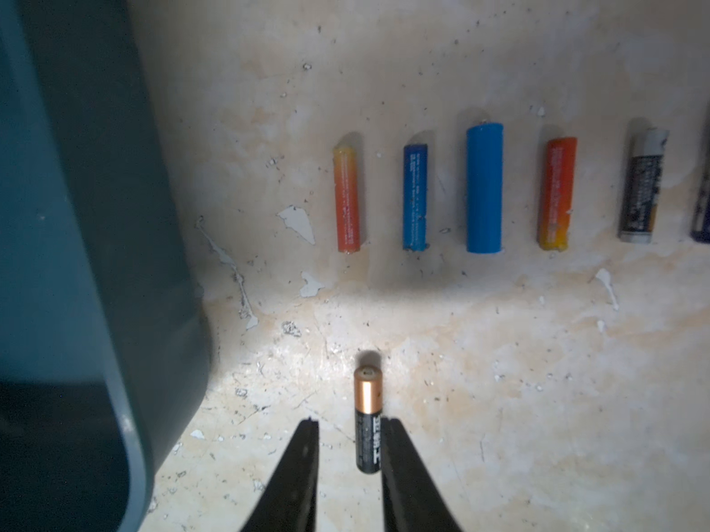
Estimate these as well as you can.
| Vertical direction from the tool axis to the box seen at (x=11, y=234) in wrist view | up |
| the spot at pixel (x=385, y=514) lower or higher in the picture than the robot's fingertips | lower |
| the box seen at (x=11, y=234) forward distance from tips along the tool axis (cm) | 7.7 |
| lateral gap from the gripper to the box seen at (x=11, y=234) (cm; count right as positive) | -16.2 |
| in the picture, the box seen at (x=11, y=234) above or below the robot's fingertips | above |
